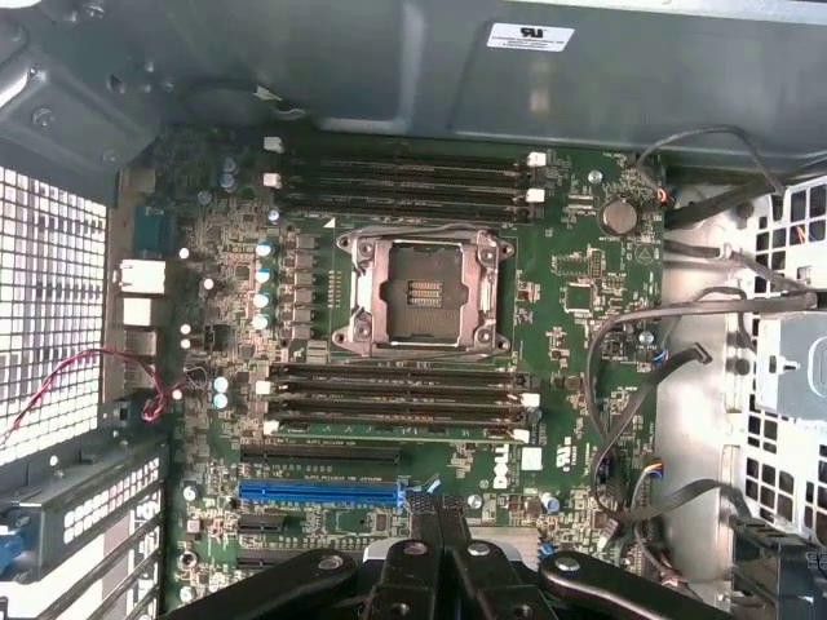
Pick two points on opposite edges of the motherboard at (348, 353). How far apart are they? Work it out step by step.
Actual size ≈ 25.2 cm
Edges: (163, 369), (589, 334)
Size in the image = √((589 − 163)² + (369 − 334)²) = 427 px
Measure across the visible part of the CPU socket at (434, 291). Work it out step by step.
Actual size ≈ 8.4 cm
Edges: (352, 291), (496, 291)
Size in the image = 496 − 352 = 144 px
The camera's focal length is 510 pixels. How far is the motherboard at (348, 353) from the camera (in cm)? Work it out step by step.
Distance from the camera = focal length × actual size / size in the image = 510 × 25.2 / 427 = 30.1 cm
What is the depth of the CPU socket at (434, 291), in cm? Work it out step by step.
Distance from the camera = focal length × actual size / size in the image = 510 × 8.4 / 144 = 29.8 cm
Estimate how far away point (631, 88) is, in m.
0.231
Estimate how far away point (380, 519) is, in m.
0.299
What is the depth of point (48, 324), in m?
0.215
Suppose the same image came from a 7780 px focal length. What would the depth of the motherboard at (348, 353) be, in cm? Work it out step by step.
Distance from the camera = focal length × actual size / size in the image = 7780 × 25.2 / 427 = 459.1 cm
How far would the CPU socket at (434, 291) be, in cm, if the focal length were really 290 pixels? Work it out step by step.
Distance from the camera = focal length × actual size / size in the image = 290 × 8.4 / 144 = 16.9 cm
